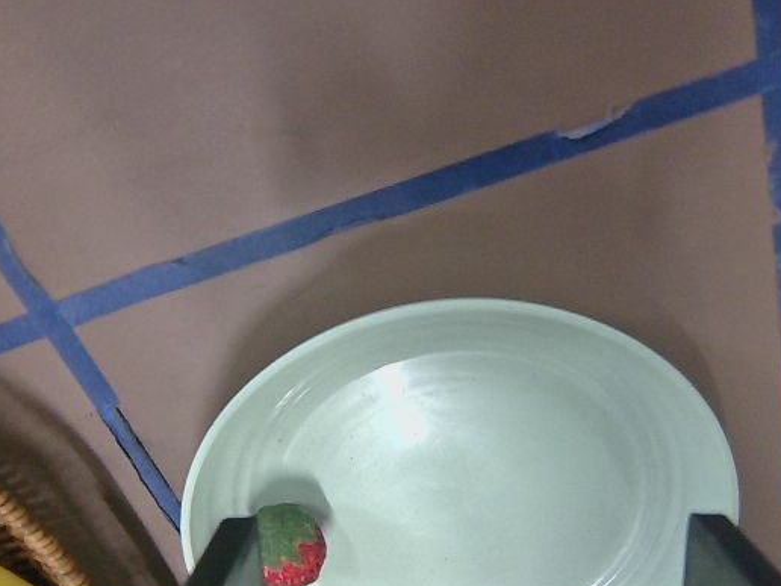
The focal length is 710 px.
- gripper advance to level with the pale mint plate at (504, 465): 3.8 inches
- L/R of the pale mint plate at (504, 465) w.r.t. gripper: right
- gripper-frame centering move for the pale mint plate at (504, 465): right 0.7 inches, down 0.8 inches
